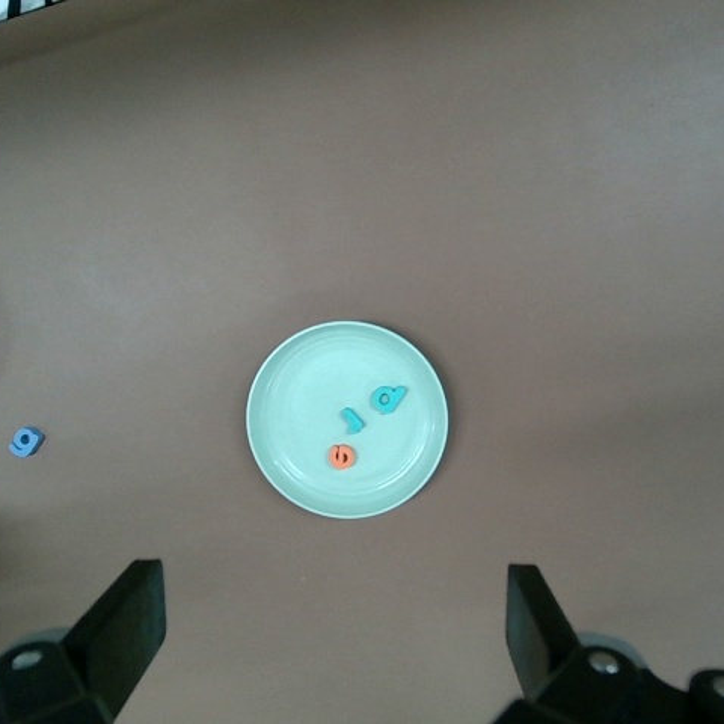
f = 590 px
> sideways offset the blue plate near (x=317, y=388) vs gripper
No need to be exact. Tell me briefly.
Roughly 5 centimeters left for the blue plate.
